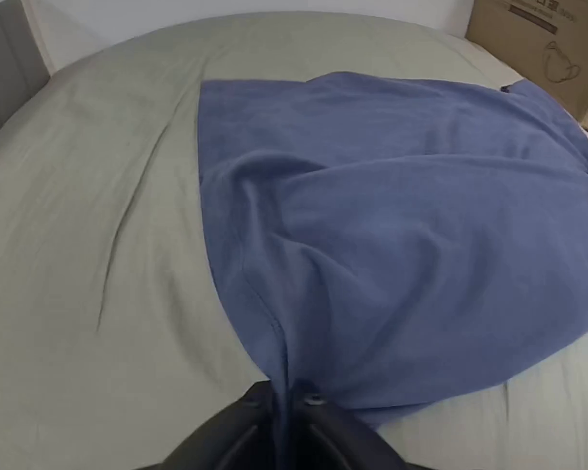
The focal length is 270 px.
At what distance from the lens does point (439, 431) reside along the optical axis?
0.307 feet

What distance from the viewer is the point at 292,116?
229 mm

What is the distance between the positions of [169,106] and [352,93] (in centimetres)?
19.1

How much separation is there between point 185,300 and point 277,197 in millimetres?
81

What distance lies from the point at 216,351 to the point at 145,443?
0.059 m

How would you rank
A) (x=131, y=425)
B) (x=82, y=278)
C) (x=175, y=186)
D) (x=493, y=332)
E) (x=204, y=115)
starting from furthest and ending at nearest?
(x=204, y=115) > (x=175, y=186) > (x=82, y=278) > (x=493, y=332) > (x=131, y=425)

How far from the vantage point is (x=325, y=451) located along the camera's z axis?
0.060 metres

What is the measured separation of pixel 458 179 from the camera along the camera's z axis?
18.1 cm

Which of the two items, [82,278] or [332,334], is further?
[82,278]

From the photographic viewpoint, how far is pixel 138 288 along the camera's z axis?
134 mm

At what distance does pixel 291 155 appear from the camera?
0.606 feet

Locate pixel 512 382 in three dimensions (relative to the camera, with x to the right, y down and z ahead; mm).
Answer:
(123, 76, 105)

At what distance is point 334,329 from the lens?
0.118 meters

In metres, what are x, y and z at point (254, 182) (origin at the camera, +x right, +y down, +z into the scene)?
(-0.025, -0.033, 0.171)

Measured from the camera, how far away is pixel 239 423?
0.070 metres

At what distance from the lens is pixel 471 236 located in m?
0.151

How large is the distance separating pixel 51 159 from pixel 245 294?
0.951 feet

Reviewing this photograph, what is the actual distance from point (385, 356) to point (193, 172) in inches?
6.73

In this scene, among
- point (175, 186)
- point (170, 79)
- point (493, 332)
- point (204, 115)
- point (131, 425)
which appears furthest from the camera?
point (170, 79)

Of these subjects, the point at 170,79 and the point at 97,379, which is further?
the point at 170,79

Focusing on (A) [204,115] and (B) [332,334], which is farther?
(A) [204,115]

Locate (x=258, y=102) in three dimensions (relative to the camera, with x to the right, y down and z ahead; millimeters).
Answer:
(-33, -129, 246)

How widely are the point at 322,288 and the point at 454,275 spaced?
76 mm
